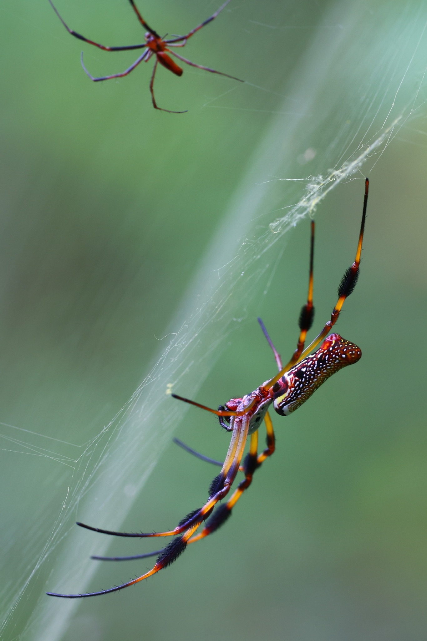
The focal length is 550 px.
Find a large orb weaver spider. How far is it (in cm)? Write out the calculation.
Position in the image: (251, 418)
Opposite edges: (78, 598), (366, 178)
Size in the image = √((366 − 78)² + (598 − 178)²) = 509 px
True size ≈ 9.8 cm
Distance from the camera = focal length × true size ÷ size in the image = 550 × 9.8 ÷ 509 = 10.6 cm
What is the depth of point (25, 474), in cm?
11.7
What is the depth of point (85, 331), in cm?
14.5
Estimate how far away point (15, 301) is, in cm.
15.2
